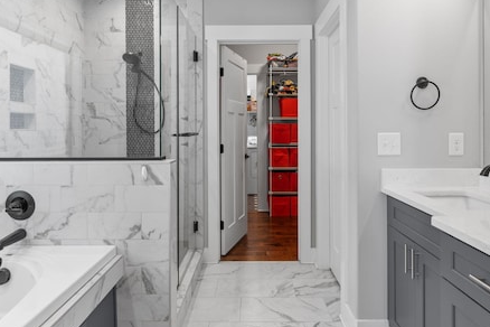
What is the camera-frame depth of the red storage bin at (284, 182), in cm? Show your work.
Edge pixels: (269, 181), (297, 181)
Actual size across the line of sight ≈ 39.9 cm
Apparent size = 297 − 269 = 28 px
Focal length ≈ 360 px
Depth = focal length × actual size / apparent size = 360 × 39.9 / 28 = 513.0 cm
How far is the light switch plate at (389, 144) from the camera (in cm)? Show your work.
Edge pixels: (377, 144), (401, 144)
Actual size across the line of sight ≈ 13.8 cm
Apparent size = 401 − 377 = 24 px
Depth = focal length × actual size / apparent size = 360 × 13.8 / 24 = 207.0 cm
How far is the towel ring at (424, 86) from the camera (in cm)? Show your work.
Edge pixels: (425, 76), (425, 110)
Actual size across the line of sight ≈ 19.4 cm
Apparent size = 110 − 76 = 34 px
Depth = focal length × actual size / apparent size = 360 × 19.4 / 34 = 205.4 cm
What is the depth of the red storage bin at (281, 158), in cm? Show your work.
Edge pixels: (268, 157), (296, 157)
Actual size across the line of sight ≈ 39.9 cm
Apparent size = 296 − 268 = 28 px
Depth = focal length × actual size / apparent size = 360 × 39.9 / 28 = 513.0 cm
